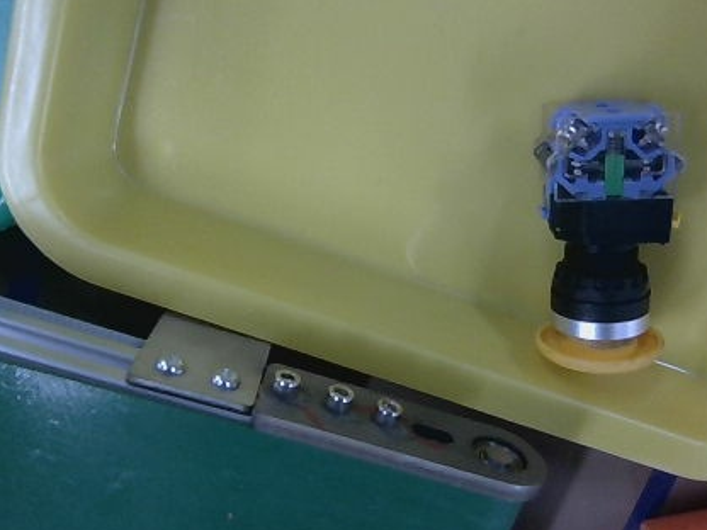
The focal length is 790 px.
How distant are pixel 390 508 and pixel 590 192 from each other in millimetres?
102

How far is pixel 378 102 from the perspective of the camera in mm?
241

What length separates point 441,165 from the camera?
24.7 cm

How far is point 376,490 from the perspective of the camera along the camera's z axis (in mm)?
210

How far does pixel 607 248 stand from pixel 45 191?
161 millimetres

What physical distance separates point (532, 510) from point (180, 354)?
152 millimetres

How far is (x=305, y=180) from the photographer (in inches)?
9.92

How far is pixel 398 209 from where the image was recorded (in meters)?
0.25

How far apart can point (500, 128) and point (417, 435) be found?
0.10 meters

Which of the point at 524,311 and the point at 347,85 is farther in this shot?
the point at 524,311

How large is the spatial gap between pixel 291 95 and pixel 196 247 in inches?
2.14

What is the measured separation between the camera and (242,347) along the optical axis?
0.23 m

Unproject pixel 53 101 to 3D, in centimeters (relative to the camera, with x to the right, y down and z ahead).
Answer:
(-8.2, -4.5, 22.2)

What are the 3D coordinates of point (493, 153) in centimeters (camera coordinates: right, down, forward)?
(4.3, -3.4, 24.4)

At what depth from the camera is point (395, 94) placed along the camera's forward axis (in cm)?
24.0

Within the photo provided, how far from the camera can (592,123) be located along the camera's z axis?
21.2 cm

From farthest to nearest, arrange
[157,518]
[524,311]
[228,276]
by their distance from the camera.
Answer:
[524,311] > [228,276] > [157,518]

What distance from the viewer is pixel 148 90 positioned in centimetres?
24.5

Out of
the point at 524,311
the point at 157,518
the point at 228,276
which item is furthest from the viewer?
the point at 524,311

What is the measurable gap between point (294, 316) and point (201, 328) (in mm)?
28

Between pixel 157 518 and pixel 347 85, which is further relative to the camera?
pixel 347 85

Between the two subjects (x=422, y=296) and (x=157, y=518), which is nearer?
(x=157, y=518)

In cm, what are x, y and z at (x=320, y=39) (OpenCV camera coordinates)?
(-1.0, -6.7, 23.6)
